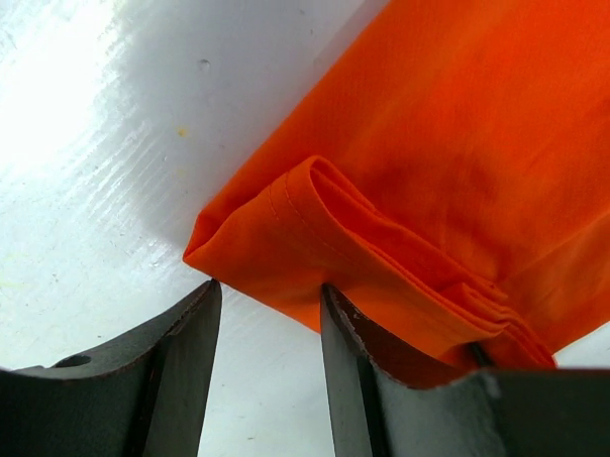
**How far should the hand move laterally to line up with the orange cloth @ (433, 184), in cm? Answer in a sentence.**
The arm's lateral step to align the jaws with the orange cloth @ (433, 184) is 6.1 centimeters to the right.

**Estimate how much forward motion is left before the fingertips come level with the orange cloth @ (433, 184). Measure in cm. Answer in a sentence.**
Counting only the direction the gripper points, the orange cloth @ (433, 184) is ahead of the jaw tips by 3.1 centimeters.

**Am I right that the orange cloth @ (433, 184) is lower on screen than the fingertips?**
No.

